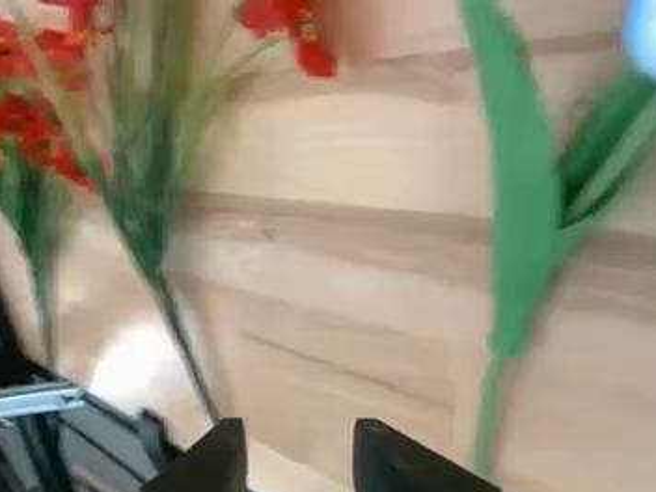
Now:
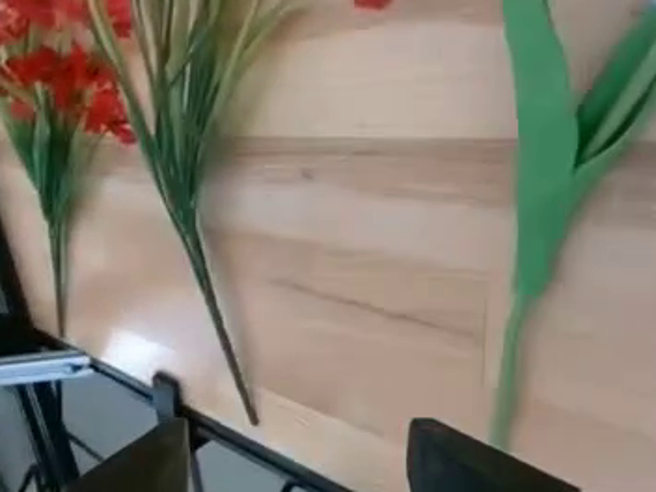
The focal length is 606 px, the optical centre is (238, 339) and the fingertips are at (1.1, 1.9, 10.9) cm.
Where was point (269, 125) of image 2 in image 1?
[228, 183]
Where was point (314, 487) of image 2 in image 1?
out of view
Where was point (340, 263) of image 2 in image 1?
[306, 322]
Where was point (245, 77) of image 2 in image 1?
[202, 134]
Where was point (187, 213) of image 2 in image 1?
[151, 263]
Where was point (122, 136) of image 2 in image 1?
[86, 186]
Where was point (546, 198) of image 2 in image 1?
[525, 262]
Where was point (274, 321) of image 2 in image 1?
[247, 371]
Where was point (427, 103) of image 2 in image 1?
[384, 174]
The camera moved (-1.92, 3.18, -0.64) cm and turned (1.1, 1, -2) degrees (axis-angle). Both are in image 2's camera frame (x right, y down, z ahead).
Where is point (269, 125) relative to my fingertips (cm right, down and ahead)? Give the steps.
In image 1: (228, 183)
Lens distortion: small
Corrected for the turn = (228, 183) rotated by (-1.1, -1, 2) degrees = (223, 195)
Parallax in y = 195 - 125 = 70 px
Pixels from centre = 195 - 339 = -144 px
Depth = (focal length × move down - pixels from centre × move ahead) / parallax = (606 × 3.18 - (-144) × (-0.64)) / 70 = (1927.08 - 92.16) / 70 = 1834.92 / 70 = 26.2 cm
Right of the camera = (x - centre x) × depth / focal length = (269 - 238) × 26.2 / 606 = 1.3 cm
Down from the camera = (y - centre y) × depth / focal length = (125 - 339) × 26.2 / 606 = -9.3 cm
From the fingertips = (right, down, depth) - fingertips = (1.3, -9.3, 26.2) - (1.1, 1.9, 10.9) = (0.2, -11.2, 15.3) cm
Would the fingertips close on that exact spot? no
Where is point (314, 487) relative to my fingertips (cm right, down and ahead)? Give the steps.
In image 1: out of view, so can't triangulate
Depth ≈ 34.5 cm
Right of the camera = (x - centre x) × depth / focal length = (314 - 238) × 34.5 / 606 = 4.3 cm
Down from the camera = (y - centre y) × depth / focal length = (487 - 339) × 34.5 / 606 = 8.4 cm
From the fingertips = (right, down, depth) - fingertips = (4.3, 8.4, 34.5) - (1.1, 1.9, 10.9) = (3.2, 6.5, 23.6) cm
Would the fingertips close on that exact spot? no
